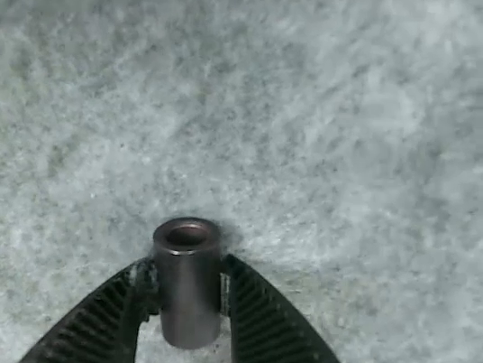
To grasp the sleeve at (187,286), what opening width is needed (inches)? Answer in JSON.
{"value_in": 0.7}
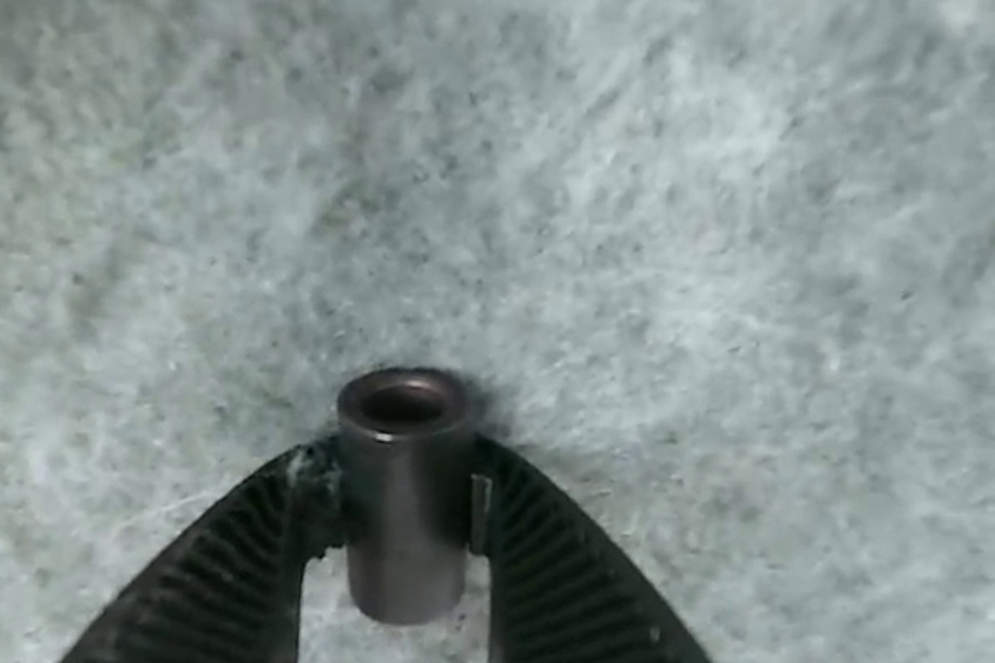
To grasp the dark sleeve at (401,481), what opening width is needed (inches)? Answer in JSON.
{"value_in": 0.6}
